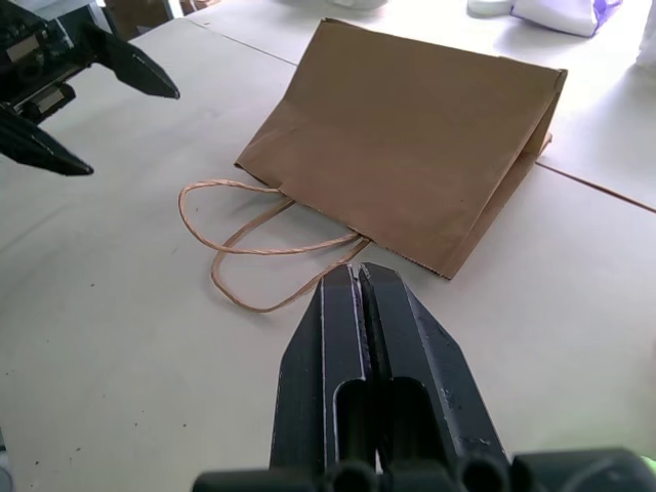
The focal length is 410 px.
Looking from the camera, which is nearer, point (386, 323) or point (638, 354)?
point (386, 323)

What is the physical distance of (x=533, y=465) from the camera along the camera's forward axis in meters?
0.050

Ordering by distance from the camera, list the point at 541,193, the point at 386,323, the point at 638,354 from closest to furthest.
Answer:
1. the point at 386,323
2. the point at 638,354
3. the point at 541,193

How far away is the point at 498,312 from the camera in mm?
236

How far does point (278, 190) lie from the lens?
0.313 metres

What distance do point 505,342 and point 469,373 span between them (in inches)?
7.11

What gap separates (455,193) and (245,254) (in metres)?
0.149

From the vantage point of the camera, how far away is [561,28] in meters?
0.421

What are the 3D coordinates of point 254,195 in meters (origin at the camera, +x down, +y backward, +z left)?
(-0.042, -0.333, 0.056)

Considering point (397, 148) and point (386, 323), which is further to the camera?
point (397, 148)

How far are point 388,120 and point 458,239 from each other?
0.107 metres

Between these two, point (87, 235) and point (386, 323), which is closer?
point (386, 323)

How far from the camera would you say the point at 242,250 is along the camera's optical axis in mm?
292

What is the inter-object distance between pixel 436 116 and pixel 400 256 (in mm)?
102

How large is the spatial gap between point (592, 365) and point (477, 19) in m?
0.437

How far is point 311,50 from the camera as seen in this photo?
1.122 feet

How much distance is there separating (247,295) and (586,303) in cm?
20.6

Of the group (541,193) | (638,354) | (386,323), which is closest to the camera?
(386,323)

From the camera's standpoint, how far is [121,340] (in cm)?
25.8

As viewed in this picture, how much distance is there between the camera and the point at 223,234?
307 millimetres

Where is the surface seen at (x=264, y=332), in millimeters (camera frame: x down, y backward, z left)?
(53, -247, 35)

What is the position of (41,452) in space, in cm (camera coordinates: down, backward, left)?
(11.4, -22.0, 15.5)

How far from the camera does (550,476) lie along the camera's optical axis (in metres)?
0.049
